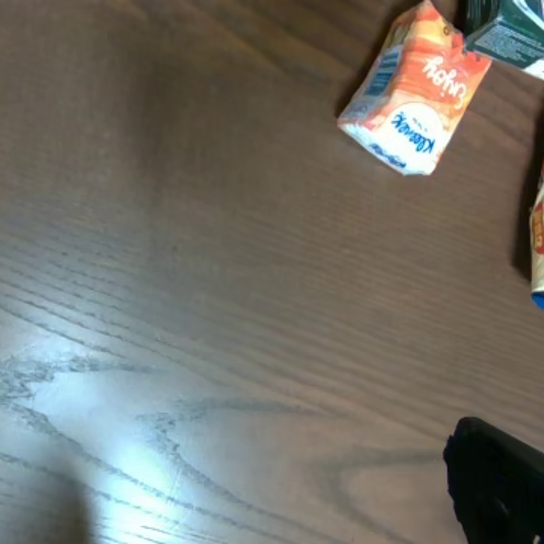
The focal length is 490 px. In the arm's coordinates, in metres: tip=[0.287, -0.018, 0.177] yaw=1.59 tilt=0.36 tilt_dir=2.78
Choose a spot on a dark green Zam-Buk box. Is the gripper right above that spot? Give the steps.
Dark green Zam-Buk box: pixel (534, 35)
Where the gripper would land: (159, 293)
Error right in the picture: about 0.180 m
Error up in the picture: about 0.134 m
Picture right, in the arm's axes = (cos(yaw), sin(yaw)) = (cos(1.59), sin(1.59)) = (-0.019, 1.000)
Picture up, in the arm's axes = (-sin(yaw), cos(yaw)) = (-1.000, -0.019)
Move = error right * picture right + error up * picture up = 0.180 * (-0.019, 1.000) + 0.134 * (-1.000, -0.019) = (-0.137, 0.177) m
Target = tip + move = (0.287, -0.018) + (-0.137, 0.177) = (0.150, 0.159) m
Length of the move = sqrt((-0.137)^2 + 0.177^2) = 0.224 m
Lined up (within 0.02 m)? 0.224 >= 0.02, so no
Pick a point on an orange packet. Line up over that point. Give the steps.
Orange packet: pixel (404, 112)
Where the gripper would land: (159, 293)
Error right in the picture: about 0.120 m
Error up in the picture: about 0.096 m
Picture right, in the arm's axes = (cos(yaw), sin(yaw)) = (cos(1.59), sin(1.59)) = (-0.019, 1.000)
Picture up, in the arm's axes = (-sin(yaw), cos(yaw)) = (-1.000, -0.019)
Move = error right * picture right + error up * picture up = 0.120 * (-0.019, 1.000) + 0.096 * (-1.000, -0.019) = (-0.098, 0.118) m
Target = tip + move = (0.287, -0.018) + (-0.098, 0.118) = (0.189, 0.100) m
Length of the move = sqrt((-0.098)^2 + 0.118^2) = 0.153 m
Lined up to begin with (within 0.02 m)? 0.153 >= 0.02, so no
